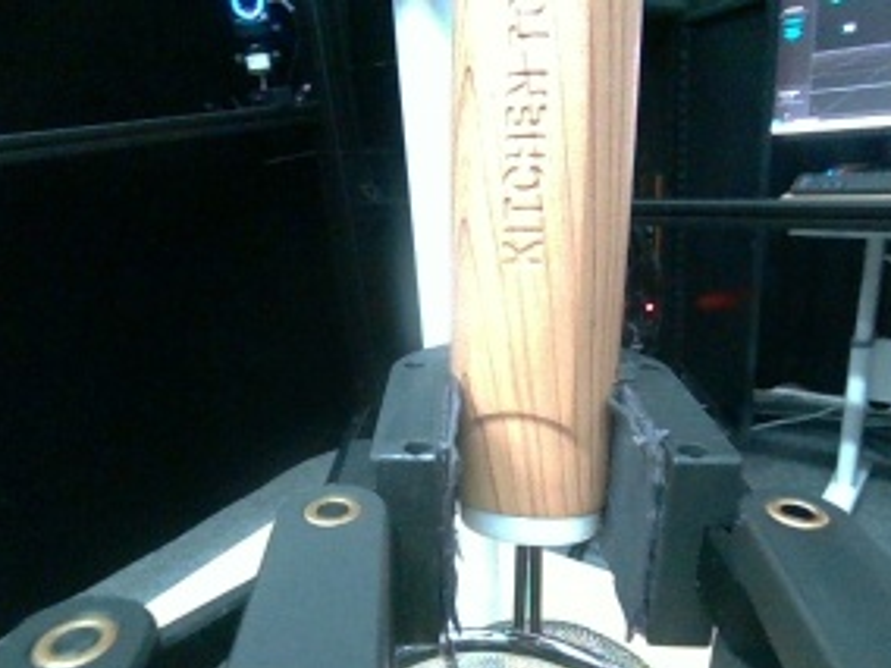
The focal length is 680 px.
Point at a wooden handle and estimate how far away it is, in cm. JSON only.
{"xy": [544, 51], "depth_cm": 8.2}
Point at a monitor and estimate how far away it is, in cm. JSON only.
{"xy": [889, 64], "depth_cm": 144.7}
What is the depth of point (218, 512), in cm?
159.1
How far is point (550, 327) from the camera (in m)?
0.089
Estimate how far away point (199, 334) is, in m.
1.418
